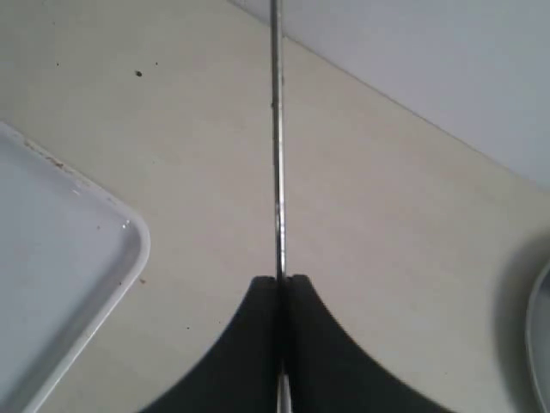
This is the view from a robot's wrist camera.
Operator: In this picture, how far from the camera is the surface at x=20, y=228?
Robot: 27.7 cm
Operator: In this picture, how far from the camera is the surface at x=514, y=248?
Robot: 35.8 cm
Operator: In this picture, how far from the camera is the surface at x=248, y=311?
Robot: 9.5 cm
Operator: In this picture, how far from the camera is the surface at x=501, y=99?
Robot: 32.6 cm
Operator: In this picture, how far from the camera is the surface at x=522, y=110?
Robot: 32.5 cm
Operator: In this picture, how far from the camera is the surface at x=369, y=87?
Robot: 38.7 cm
